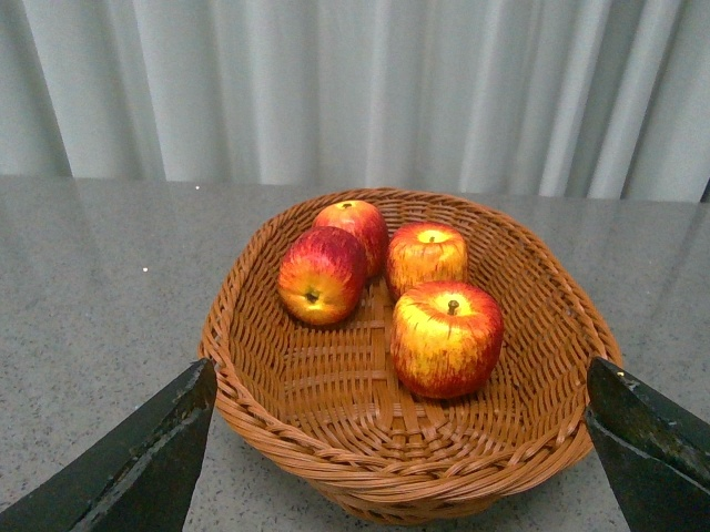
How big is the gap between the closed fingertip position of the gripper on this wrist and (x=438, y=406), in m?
0.192

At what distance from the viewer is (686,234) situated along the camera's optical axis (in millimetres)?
549

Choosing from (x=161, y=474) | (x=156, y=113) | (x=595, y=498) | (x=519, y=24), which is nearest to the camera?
(x=161, y=474)

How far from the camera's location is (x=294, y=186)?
0.677 meters

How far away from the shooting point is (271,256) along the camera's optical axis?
14.18 inches

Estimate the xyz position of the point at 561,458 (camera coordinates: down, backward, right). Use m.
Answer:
(0.075, -0.178, 0.084)

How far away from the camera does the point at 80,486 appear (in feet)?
0.207

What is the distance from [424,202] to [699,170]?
1.544 ft

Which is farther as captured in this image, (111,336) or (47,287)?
(47,287)

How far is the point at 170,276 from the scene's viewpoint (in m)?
0.430

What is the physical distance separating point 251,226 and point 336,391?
0.306 m

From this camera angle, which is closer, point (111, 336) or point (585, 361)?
point (585, 361)

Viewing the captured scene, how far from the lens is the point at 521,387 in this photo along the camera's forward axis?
0.286 meters

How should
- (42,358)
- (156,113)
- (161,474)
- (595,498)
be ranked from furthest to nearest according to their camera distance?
(156,113) → (42,358) → (595,498) → (161,474)

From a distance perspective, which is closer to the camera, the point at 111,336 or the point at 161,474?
the point at 161,474

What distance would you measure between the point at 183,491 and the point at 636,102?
0.714 m

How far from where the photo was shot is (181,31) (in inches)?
23.16

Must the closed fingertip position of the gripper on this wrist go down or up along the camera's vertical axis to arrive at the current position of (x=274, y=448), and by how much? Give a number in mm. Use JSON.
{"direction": "down", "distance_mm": 51}

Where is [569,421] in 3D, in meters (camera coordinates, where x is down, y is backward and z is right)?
(0.066, -0.194, 0.095)

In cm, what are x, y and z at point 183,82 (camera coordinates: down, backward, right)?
(-26.8, -62.0, -24.2)

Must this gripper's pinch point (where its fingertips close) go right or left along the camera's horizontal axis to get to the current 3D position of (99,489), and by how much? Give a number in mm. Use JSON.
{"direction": "left", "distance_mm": 45}

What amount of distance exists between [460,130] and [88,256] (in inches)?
20.00

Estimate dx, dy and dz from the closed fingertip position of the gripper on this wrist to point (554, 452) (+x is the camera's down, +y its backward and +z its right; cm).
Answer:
(5.3, -8.0, 7.3)

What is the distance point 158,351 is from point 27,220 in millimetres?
359

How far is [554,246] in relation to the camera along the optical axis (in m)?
0.510

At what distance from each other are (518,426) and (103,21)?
715 millimetres

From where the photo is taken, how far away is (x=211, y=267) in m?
0.447
